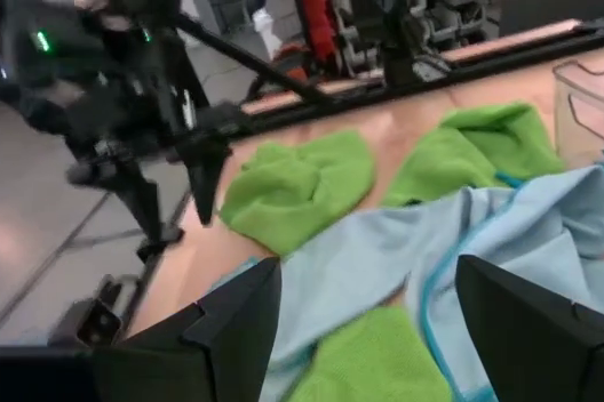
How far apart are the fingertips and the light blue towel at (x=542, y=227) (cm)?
23.1 centimeters
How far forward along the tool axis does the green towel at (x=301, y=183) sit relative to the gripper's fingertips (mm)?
302 millimeters
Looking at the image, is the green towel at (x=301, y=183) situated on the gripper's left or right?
Left
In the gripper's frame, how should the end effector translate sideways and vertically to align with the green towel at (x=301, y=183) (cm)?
Left 4.6 centimeters / down 6.4 centimeters
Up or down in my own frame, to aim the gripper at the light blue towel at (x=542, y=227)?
Down
